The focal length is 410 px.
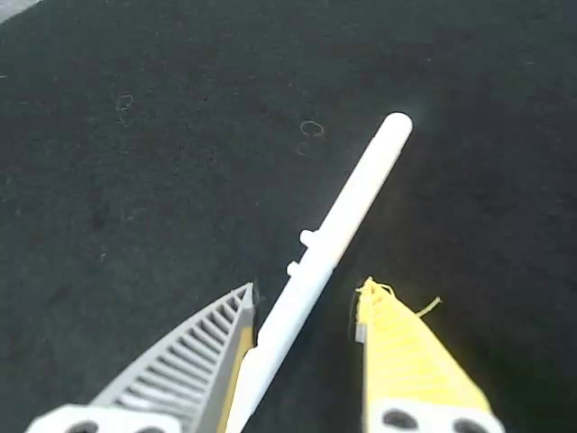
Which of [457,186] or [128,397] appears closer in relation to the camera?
[128,397]

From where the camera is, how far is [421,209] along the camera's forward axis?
189 mm

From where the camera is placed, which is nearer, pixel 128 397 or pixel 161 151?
pixel 128 397

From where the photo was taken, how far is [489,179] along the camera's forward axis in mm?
190

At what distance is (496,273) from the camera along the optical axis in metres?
0.175

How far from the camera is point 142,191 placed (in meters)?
0.210

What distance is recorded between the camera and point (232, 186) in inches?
8.14

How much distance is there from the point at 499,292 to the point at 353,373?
6.9cm

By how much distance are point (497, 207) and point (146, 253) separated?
16.5 cm

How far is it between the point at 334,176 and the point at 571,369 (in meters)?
0.125

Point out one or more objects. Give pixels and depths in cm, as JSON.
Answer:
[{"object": "pen", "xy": [335, 236], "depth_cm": 17.7}]

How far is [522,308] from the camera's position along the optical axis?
0.554 ft

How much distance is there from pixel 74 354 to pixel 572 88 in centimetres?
26.9

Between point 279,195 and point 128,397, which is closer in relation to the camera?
point 128,397

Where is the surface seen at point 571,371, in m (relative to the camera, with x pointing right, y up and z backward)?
(0.114, -0.061, -0.159)

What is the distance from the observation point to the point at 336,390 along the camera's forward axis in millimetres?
167

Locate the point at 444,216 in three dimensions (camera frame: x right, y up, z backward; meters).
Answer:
(0.076, -0.001, -0.187)

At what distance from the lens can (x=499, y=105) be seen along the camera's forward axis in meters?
0.203
